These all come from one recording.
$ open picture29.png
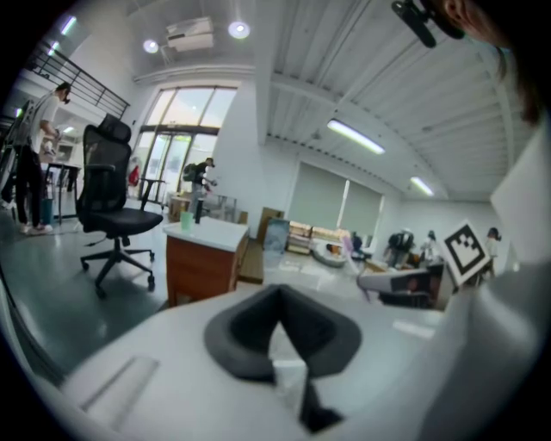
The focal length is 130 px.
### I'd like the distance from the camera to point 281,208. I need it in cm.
Roughly 351 cm from the viewpoint.

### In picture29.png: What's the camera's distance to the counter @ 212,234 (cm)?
Somewhere near 69 cm.

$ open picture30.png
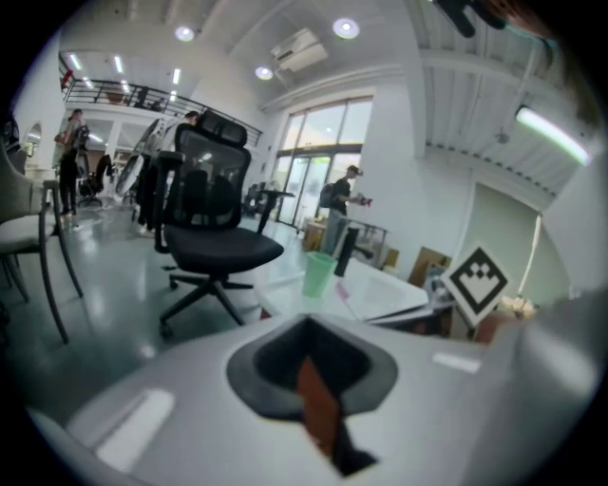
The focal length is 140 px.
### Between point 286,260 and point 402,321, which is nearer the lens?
Point 402,321 is closer to the camera.

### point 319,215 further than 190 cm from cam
Yes

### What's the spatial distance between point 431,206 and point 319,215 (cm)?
252 cm

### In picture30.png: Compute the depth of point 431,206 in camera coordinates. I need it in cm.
It's 206 cm away.

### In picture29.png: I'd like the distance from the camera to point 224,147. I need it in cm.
Estimated at 306 cm.

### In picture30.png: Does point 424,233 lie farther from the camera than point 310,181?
No

